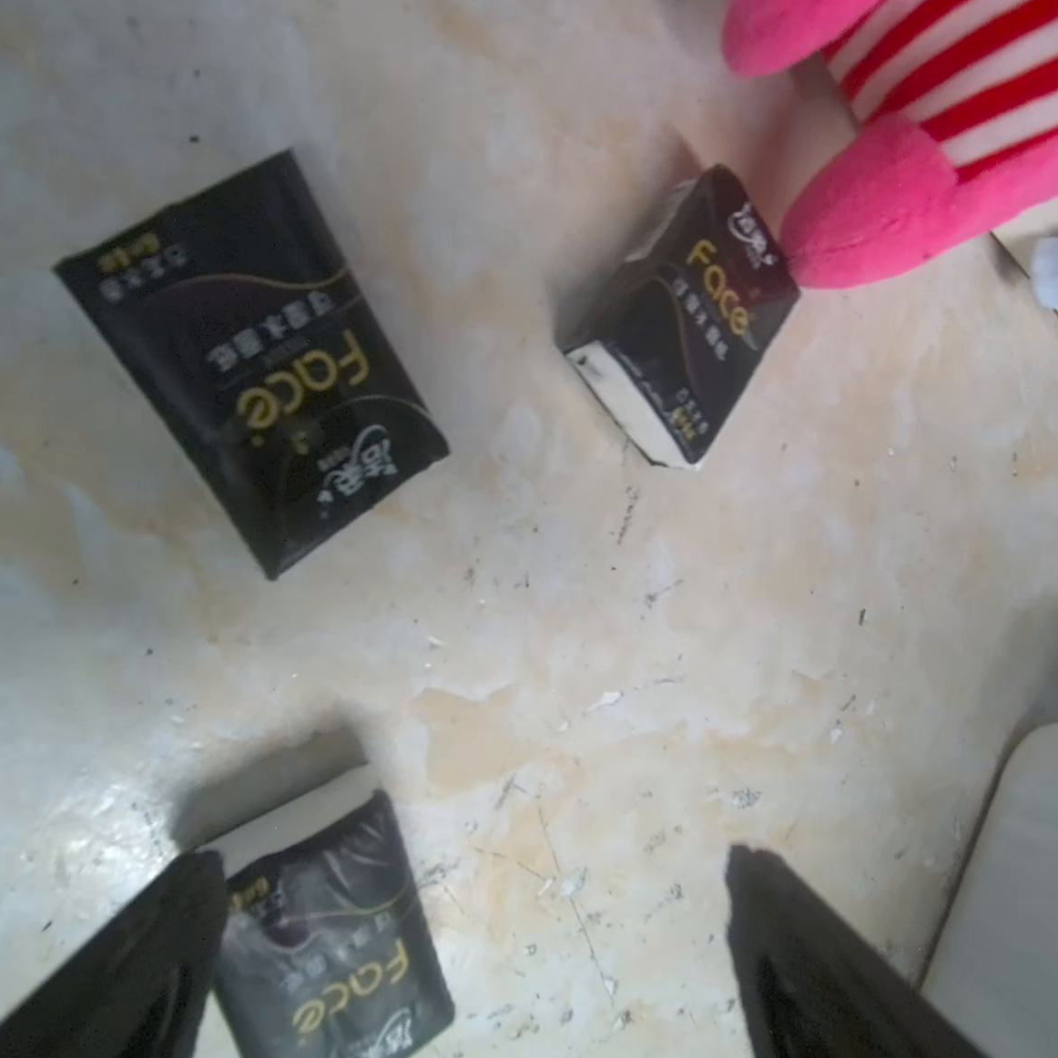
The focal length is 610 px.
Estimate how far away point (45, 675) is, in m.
0.12
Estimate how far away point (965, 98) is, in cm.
13.7
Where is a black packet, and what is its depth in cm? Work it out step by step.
Location: (220, 295)
Edge pixels: (165, 422), (359, 287)
Size in pixels = sqrt((359 - 165)^2 + (422 - 287)^2) = 236 px
Physical size: about 4.3 cm
Distance from the camera = focal length * physical size / size in pixels = 610 * 4.3 / 236 = 11.1 cm
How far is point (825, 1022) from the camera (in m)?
0.07
